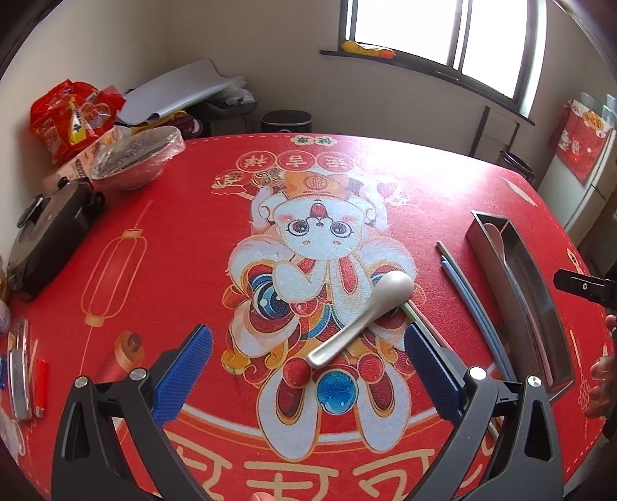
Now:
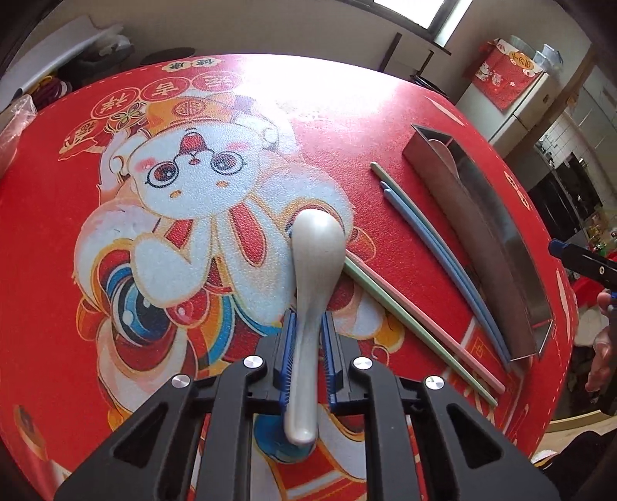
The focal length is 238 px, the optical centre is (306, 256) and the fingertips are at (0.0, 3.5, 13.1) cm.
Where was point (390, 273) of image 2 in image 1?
[432, 316]
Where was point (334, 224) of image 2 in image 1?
[407, 281]
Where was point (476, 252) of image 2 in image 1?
[507, 316]
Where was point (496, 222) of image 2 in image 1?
[538, 296]
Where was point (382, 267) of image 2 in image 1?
[427, 311]
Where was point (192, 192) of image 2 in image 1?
[317, 243]
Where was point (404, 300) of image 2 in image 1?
[437, 334]
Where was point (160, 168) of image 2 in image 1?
[297, 223]
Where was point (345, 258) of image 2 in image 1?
[403, 300]
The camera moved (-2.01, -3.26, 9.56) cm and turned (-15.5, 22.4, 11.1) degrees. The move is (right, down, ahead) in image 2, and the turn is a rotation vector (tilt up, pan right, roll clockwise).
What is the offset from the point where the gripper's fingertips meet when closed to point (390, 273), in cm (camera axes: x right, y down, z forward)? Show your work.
Same point in image 1: (432, 316)
Lens distortion: too large to triangulate
Depth ≈ 16.5 cm
Right of the camera ≈ 6.1 cm
Down from the camera ≈ 1.3 cm
From the fingertips = (right, down, depth) − fingertips = (6.1, 1.3, 16.5) − (0.0, 3.5, 13.1) = (6.1, -2.2, 3.4) cm
Between the fingers? no
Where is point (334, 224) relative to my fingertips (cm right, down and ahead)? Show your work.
Same point in image 1: (407, 281)
Lens distortion: too large to triangulate
Depth ≈ 15.1 cm
Right of the camera = (x − centre x) × depth / focal length = (334 − 306) × 15.1 / 238 = 1.8 cm
Down from the camera = (y − centre y) × depth / focal length = (224 − 256) × 15.1 / 238 = -2.0 cm
From the fingertips = (right, down, depth) − fingertips = (1.8, -2.0, 15.1) − (0.0, 3.5, 13.1) = (1.8, -5.5, 2.0) cm
Between the fingers? no
